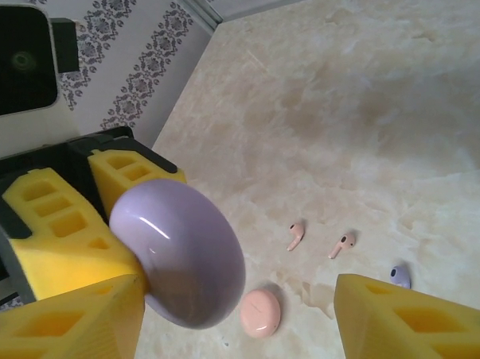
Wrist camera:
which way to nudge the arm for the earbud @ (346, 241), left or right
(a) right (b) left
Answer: a
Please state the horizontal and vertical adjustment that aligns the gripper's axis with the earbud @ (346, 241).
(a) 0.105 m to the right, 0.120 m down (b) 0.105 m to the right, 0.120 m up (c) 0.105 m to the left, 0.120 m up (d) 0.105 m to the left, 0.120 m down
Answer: a
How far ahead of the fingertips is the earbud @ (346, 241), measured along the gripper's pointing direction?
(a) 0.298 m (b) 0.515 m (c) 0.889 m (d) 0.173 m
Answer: d
